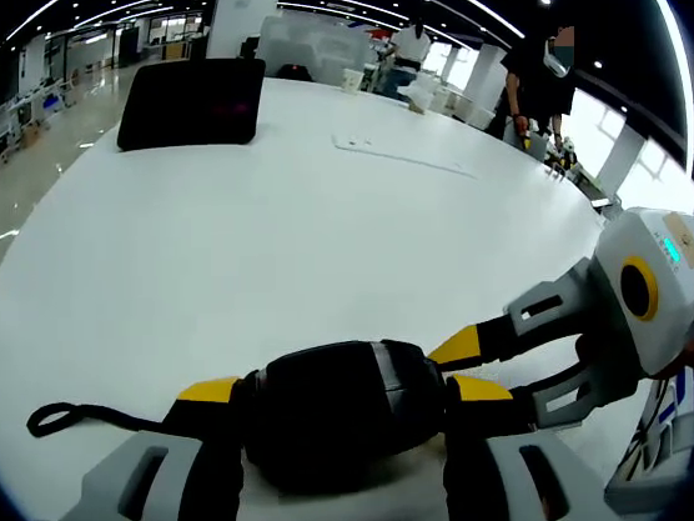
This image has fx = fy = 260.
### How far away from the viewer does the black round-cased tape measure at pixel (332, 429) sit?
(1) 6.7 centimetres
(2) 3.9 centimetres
1

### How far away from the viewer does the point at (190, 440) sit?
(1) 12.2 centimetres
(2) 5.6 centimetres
2

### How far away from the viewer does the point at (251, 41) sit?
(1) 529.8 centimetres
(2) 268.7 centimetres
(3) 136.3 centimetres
2

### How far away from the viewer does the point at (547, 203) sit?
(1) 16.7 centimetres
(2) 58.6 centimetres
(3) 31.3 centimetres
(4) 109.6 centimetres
2

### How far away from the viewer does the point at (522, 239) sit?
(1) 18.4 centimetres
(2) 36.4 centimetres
2

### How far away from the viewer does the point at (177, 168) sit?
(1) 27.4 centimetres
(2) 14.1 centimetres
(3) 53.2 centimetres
1

